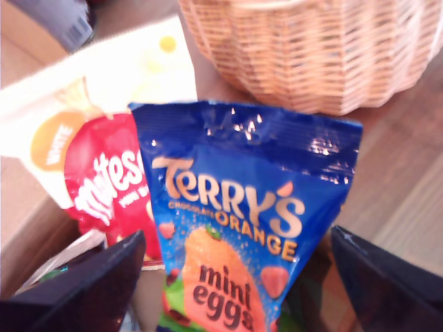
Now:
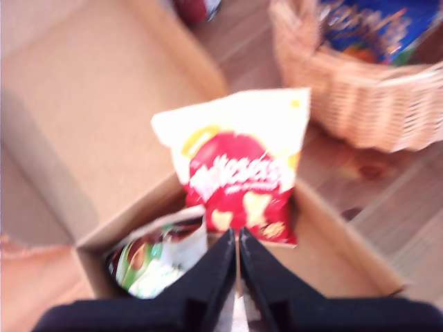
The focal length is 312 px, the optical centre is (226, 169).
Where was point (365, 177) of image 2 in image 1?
hidden
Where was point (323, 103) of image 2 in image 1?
[234, 57]
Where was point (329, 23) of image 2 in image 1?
out of view
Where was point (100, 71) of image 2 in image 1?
out of view
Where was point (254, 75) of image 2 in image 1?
hidden
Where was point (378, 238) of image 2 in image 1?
hidden
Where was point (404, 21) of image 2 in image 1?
out of view
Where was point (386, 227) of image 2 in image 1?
[347, 215]
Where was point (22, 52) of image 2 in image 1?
out of view
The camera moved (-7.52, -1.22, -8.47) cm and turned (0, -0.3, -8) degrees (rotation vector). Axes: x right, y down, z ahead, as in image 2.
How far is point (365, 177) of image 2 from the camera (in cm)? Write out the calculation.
In image 1: hidden, so can't triangulate
Depth ≈ 33.7 cm
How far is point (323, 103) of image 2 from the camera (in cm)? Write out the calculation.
In image 1: (234, 57)
Lens distortion: small
With the camera's turn undone = (234, 57) rotated by (0, 0.3, 8) degrees = (251, 59)
Shift in x = 251 - 323 = -72 px
Pixels from centre = 251 - 226 = 25 px
Depth = (focal length × move right - pixels from centre × move ahead) / shift = (312 × (-7.52) - 25 × (-8.47)) / (-72) = (-2346.24 - (-211.75)) / (-72) = -2134.49 / (-72) = 29.6 cm
